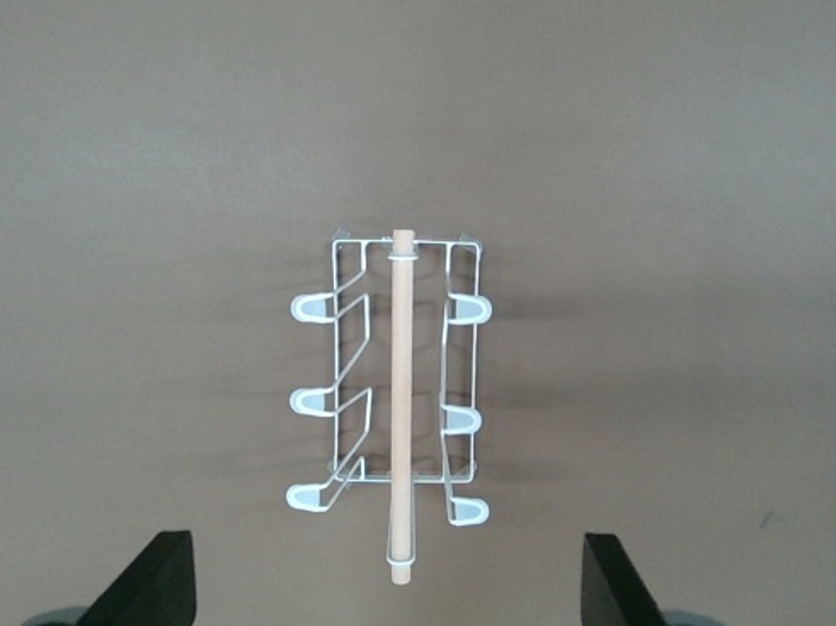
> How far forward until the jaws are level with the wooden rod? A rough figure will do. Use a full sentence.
The remaining forward travel before the fingers are even with the wooden rod is 0.27m.
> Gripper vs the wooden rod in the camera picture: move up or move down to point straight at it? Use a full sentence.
For the jaws to point directly at the wooden rod, the camera frame direction is up.
